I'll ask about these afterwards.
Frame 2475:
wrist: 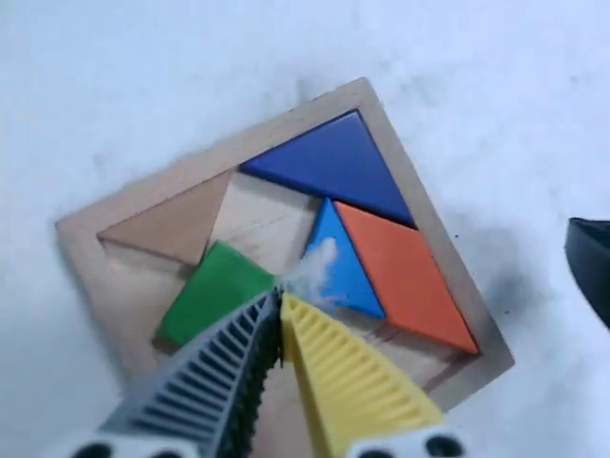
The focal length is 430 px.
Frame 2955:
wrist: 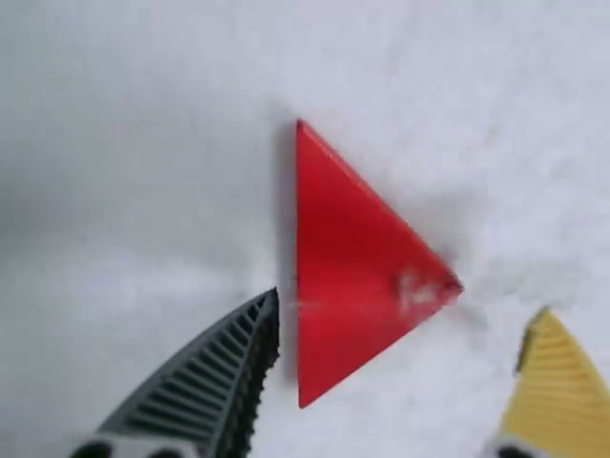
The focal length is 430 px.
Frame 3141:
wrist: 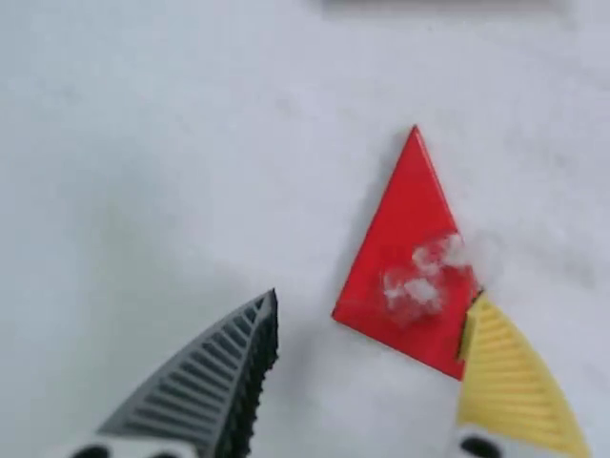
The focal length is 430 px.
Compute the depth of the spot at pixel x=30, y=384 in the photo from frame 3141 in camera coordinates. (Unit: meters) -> Roughly 0.210 m
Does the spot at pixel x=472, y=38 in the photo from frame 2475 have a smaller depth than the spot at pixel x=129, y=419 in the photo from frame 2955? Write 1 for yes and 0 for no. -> 0
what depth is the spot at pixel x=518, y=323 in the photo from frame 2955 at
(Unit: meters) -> Roughly 0.139 m
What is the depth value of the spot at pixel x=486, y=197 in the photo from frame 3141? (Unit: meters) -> Roughly 0.131 m
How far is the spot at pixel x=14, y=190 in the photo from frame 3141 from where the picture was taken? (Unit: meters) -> Roughly 0.178 m
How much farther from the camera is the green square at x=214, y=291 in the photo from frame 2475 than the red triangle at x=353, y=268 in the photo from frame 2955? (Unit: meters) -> 0.032 m
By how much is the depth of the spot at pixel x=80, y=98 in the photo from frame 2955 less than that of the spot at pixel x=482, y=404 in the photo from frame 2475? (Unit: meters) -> 0.052 m
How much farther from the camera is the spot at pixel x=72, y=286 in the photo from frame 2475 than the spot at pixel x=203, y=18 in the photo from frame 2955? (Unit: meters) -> 0.046 m
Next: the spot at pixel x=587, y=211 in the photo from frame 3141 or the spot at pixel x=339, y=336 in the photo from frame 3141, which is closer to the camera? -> The spot at pixel x=587, y=211 in the photo from frame 3141
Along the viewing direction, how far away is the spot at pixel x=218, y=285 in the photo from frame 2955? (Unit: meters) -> Roughly 0.134 m
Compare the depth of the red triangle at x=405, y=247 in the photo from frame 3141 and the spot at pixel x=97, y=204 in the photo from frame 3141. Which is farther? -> The spot at pixel x=97, y=204 in the photo from frame 3141
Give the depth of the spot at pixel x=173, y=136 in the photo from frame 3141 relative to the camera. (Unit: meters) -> Roughly 0.153 m
